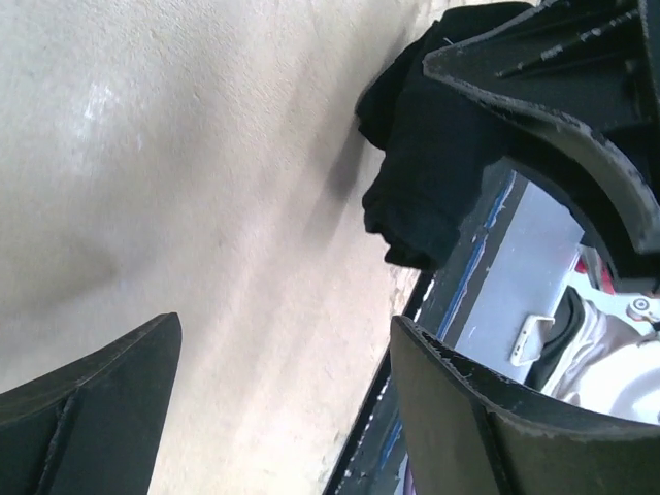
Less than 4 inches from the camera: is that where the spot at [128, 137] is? No
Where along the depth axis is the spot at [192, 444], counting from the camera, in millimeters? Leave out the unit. 217
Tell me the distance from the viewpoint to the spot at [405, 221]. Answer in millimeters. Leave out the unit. 184
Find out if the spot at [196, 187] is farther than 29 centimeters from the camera No
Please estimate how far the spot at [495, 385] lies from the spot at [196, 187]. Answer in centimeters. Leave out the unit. 12.8
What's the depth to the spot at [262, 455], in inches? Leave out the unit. 10.6
